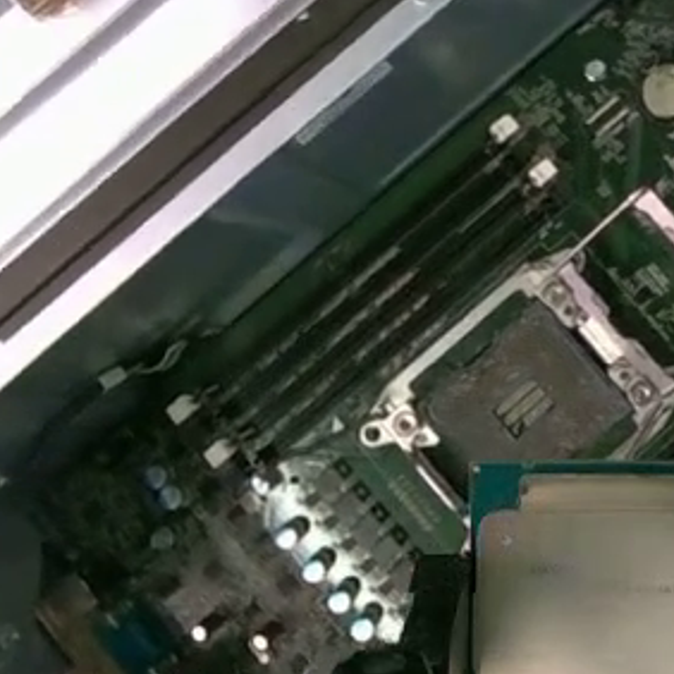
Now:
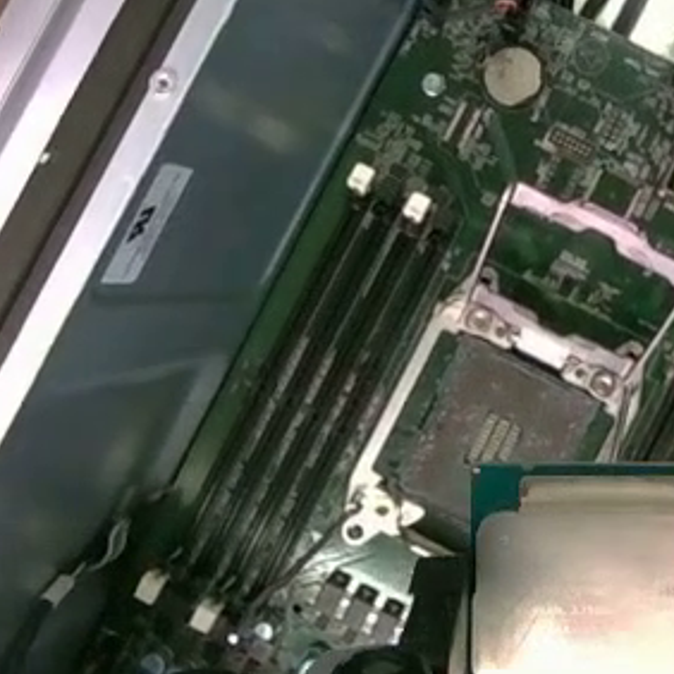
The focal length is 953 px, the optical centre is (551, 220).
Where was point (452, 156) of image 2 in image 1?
[587, 140]
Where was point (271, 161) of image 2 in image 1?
[434, 83]
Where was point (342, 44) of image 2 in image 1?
[543, 7]
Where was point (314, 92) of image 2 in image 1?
[502, 39]
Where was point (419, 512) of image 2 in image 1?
[435, 439]
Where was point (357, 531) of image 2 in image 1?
[374, 434]
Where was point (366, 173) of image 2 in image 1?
[511, 125]
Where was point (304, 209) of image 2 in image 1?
[440, 135]
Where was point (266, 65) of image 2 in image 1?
[486, 5]
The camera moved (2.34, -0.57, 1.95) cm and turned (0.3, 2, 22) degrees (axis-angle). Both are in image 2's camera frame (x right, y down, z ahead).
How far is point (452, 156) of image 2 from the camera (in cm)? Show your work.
Same point in image 1: (587, 140)
Lens distortion: small
Without the rotation = (587, 140) rotated by (-0.3, -2, -22) degrees = (523, 144)
Shift in x = 523 - 452 = 71 px
Pixels from centre = 523 - 551 = -28 px
Depth = (focal length · move right - pixels from centre · move ahead) / shift = (953 · 2.34 - (-28) · 1.95) / 71 = (2230.02 - (-54.6)) / 71 = 2284.62 / 71 = 32.2 cm
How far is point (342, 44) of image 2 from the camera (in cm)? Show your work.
Same point in image 1: (543, 7)
Lens distortion: small
Without the rotation = (543, 7) rotated by (-0.3, -2, -22) degrees = (432, 36)
Shift in x = 432 - 342 = 90 px
Pixels from centre = 432 - 551 = -119 px
Depth = (focal length · move right - pixels from centre · move ahead) / shift = (953 · 2.34 - (-119) · 1.95) / 90 = (2230.02 - (-232.05)) / 90 = 2462.07 / 90 = 27.4 cm
